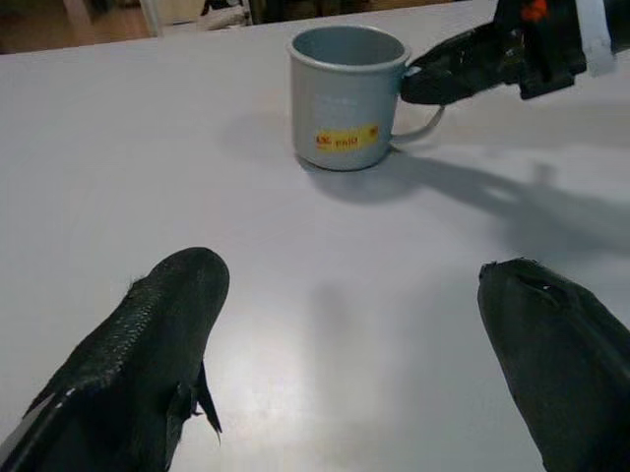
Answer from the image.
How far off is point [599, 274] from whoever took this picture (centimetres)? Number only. 24
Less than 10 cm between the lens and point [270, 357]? No.
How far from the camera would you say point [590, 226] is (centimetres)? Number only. 26
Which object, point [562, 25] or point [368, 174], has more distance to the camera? point [368, 174]
